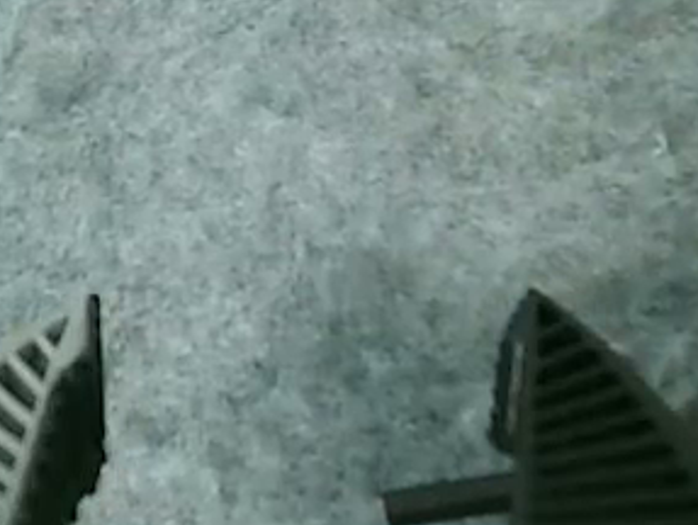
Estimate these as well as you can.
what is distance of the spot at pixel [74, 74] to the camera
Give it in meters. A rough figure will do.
0.20
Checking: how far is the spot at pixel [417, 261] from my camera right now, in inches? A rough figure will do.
7
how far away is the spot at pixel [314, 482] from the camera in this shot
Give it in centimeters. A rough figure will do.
17
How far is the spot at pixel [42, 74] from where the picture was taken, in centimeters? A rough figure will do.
20
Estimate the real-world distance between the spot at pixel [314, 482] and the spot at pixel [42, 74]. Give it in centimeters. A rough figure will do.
9
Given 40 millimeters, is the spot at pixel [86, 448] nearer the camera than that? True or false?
false
